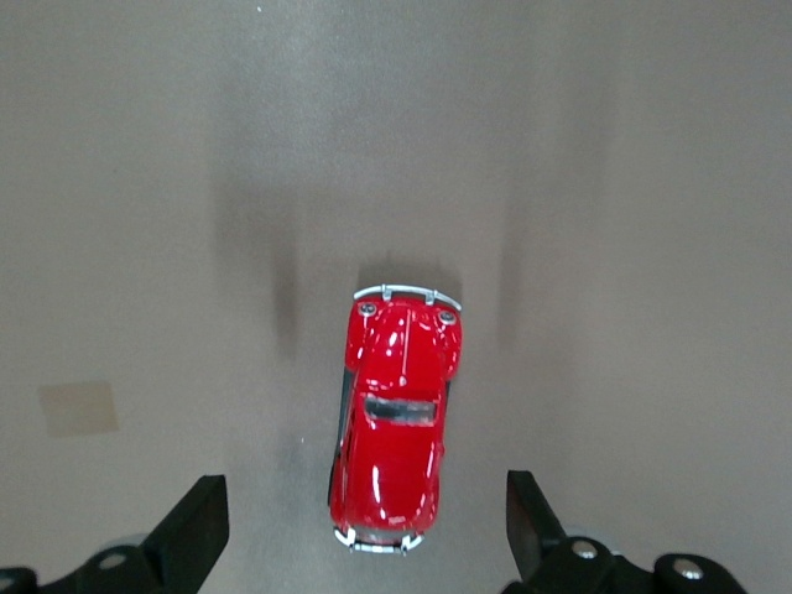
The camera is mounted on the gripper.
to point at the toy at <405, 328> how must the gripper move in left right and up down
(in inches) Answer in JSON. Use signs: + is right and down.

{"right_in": 0.5, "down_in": -2.0}

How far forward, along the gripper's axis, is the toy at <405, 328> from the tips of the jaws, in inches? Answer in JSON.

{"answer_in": 0.5}

